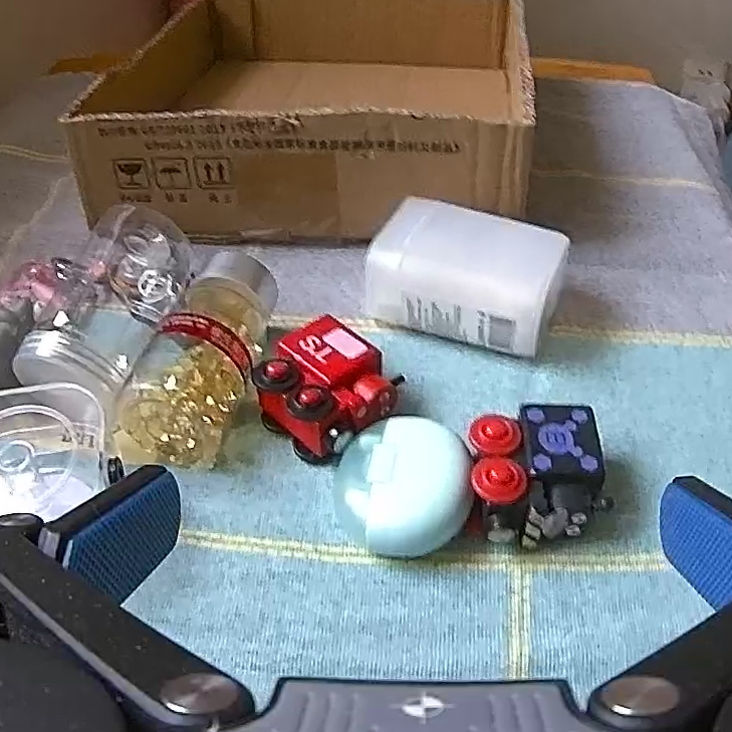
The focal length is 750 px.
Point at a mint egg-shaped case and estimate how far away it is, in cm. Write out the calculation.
Pixel: (409, 485)
Edge pixels: (333, 487), (470, 487)
Apparent size = 470 - 333 = 137 px
True size ≈ 5.0 cm
Depth = focal length × true size / apparent size = 750 × 5.0 / 137 = 27.4 cm
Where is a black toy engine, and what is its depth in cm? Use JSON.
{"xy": [549, 465], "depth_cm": 26.4}
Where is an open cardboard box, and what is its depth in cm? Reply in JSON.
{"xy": [308, 149], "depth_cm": 37.2}
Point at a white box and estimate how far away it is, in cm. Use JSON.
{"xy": [469, 274], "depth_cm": 33.4}
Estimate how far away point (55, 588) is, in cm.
7.1
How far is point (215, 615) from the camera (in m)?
0.24
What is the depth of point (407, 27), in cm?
57.0
